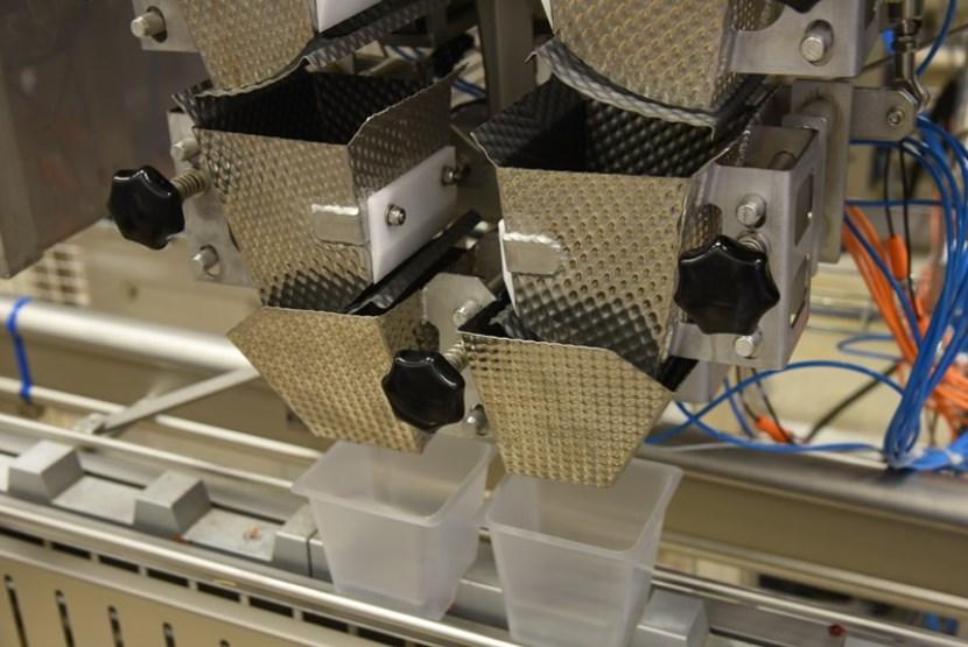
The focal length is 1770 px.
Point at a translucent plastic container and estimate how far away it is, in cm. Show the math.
Position in the image: (400, 520)
Opposite edges: (316, 525), (479, 511)
Size in pixels = sqrt((479 - 316)^2 + (525 - 511)^2) = 164 px
True size: about 8.8 cm
Distance = focal length * true size / size in pixels = 1770 * 8.8 / 164 = 95.0 cm
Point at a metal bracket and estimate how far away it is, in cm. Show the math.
Position in the image: (777, 238)
Opposite edges: (746, 364), (788, 128)
Size in pixels = sqrt((788 - 746)^2 + (364 - 128)^2) = 240 px
True size: about 10.7 cm
Distance = focal length * true size / size in pixels = 1770 * 10.7 / 240 = 78.9 cm
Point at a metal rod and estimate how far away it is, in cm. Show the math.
Position in the image: (174, 400)
Opposite edges: (85, 429), (257, 371)
Size in pixels = sqrt((257 - 85)^2 + (429 - 371)^2) = 182 px
True size: about 12.0 cm
Distance = focal length * true size / size in pixels = 1770 * 12.0 / 182 = 116.7 cm
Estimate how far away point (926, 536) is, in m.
1.040
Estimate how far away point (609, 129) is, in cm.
83.3
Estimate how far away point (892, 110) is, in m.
0.862
